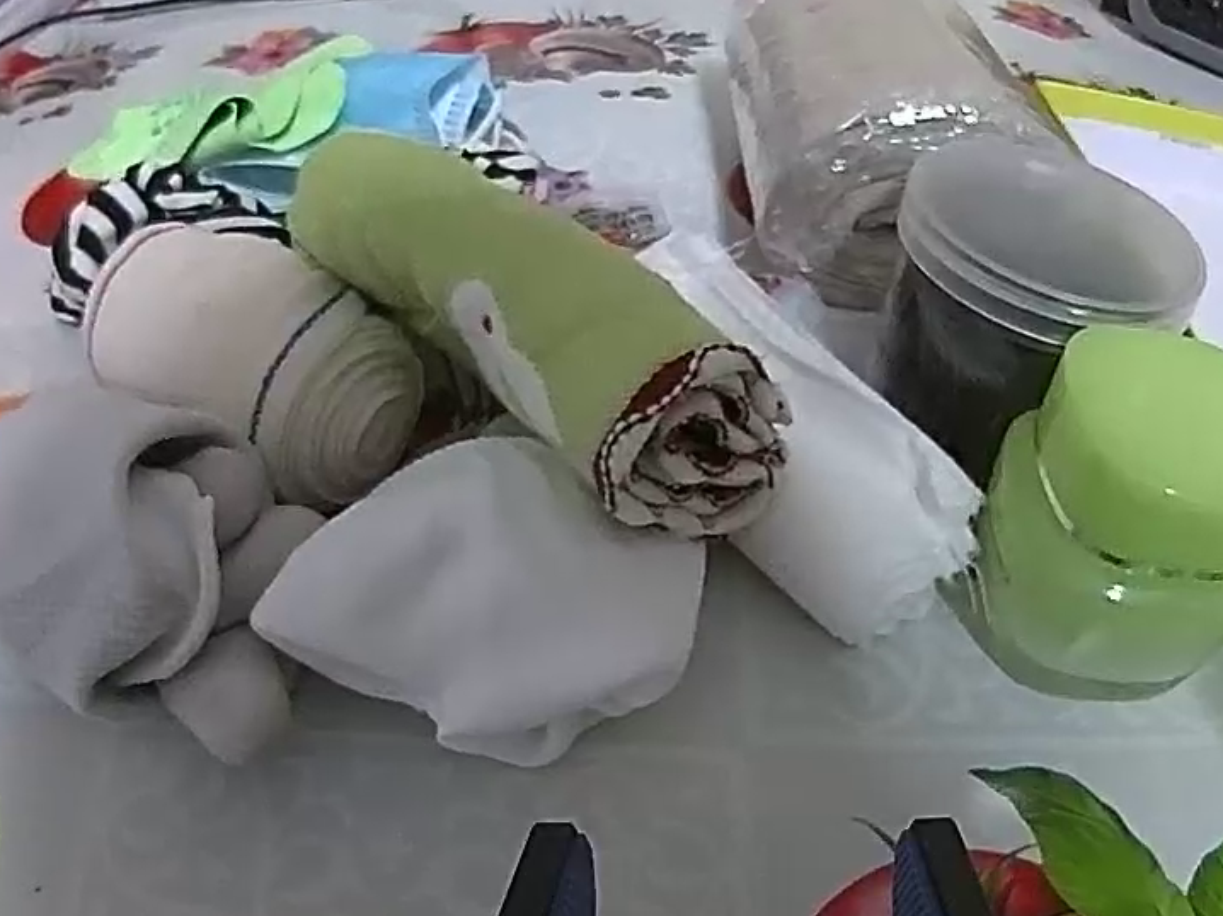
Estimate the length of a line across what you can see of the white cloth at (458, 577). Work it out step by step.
True span ≈ 5.9 cm
Edges: (349, 508), (653, 700)
Span in the image = √((653 − 349)² + (700 − 508)²) = 360 px
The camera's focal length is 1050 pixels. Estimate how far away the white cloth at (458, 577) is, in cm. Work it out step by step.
Depth = focal length × true span / span in the image = 1050 × 5.9 / 360 = 17.2 cm
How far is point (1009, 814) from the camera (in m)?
0.187
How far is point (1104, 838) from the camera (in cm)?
18.6
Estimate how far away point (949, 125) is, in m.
0.235
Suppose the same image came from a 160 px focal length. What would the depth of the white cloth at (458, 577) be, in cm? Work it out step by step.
Depth = focal length × true span / span in the image = 160 × 5.9 / 360 = 2.6 cm
